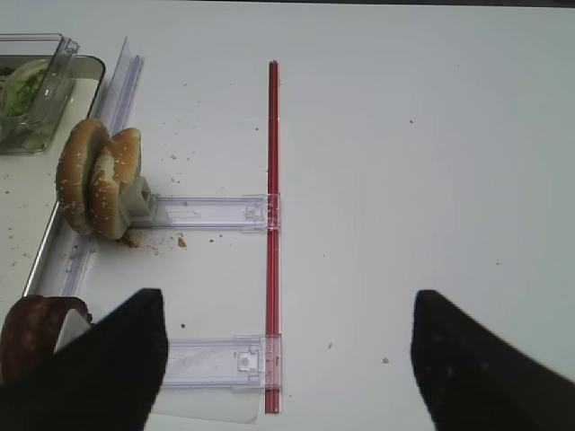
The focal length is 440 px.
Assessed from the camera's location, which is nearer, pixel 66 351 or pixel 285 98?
pixel 66 351

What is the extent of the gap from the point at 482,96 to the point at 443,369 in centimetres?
49.2

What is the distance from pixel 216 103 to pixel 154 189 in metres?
0.134

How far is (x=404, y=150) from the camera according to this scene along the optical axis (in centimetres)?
46.5

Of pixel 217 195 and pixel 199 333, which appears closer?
pixel 199 333

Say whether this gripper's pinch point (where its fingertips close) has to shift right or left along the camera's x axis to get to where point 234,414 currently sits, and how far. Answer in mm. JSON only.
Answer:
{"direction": "left", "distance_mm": 39}

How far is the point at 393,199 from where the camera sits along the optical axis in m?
0.425

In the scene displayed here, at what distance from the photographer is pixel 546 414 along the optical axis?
0.065 metres

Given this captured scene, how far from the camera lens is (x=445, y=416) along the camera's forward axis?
99 millimetres

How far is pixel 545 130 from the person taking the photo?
19.27 inches

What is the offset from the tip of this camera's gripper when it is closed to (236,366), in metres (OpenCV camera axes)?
(-0.039, 0.090, 0.207)

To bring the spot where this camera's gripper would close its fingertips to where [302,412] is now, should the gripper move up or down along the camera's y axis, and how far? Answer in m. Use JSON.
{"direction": "down", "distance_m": 0.116}

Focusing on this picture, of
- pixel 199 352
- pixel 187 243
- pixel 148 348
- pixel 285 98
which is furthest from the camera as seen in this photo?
pixel 285 98

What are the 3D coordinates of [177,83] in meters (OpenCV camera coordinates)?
(-0.132, -0.139, 0.516)

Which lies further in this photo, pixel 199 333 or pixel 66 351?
pixel 199 333

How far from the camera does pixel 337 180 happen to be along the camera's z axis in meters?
0.438

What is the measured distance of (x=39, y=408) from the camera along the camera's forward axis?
6.6cm

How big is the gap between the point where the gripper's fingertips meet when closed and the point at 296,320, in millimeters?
239

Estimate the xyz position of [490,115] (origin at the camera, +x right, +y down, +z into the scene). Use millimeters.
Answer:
(227, -98, 501)

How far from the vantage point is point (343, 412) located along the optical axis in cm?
31.2

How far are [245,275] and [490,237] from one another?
0.741ft

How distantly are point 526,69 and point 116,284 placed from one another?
1.745 ft

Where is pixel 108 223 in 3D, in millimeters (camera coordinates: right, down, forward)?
(-140, 16, 341)

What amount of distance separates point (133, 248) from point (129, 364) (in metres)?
0.305

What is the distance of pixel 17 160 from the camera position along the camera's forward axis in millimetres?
435

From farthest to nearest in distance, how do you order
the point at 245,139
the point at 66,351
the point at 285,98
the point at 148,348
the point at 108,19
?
the point at 108,19 > the point at 285,98 > the point at 245,139 > the point at 148,348 > the point at 66,351

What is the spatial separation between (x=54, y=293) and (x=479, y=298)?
34.8 centimetres
